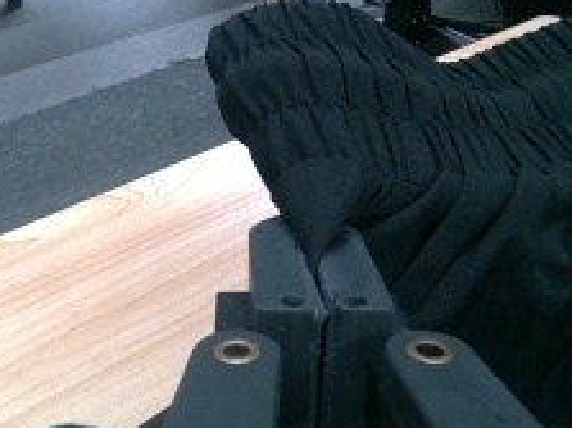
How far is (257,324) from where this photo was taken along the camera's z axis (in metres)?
0.082

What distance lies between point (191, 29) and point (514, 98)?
5.193 feet

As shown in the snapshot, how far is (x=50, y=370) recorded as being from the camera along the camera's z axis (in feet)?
1.025

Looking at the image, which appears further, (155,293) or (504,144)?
(155,293)

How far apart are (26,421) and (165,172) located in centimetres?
20.5

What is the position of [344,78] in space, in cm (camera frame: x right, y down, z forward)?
(1.5, -3.6, 14.9)

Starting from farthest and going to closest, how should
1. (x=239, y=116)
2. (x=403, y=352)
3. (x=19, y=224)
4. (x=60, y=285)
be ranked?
(x=19, y=224), (x=60, y=285), (x=239, y=116), (x=403, y=352)

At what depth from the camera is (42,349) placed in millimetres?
321

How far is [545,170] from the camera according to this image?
0.174m

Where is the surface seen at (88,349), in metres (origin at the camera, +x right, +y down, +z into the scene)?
(-0.119, 0.082, 0.323)

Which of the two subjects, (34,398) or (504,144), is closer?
(504,144)

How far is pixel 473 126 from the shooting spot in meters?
0.174

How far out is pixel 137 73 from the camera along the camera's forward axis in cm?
148.8

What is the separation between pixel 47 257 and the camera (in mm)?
366

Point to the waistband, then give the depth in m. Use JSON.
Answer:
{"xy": [416, 103], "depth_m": 0.165}

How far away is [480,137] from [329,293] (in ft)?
0.340

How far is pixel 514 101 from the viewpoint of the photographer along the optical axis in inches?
7.17

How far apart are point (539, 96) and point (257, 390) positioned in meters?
0.159
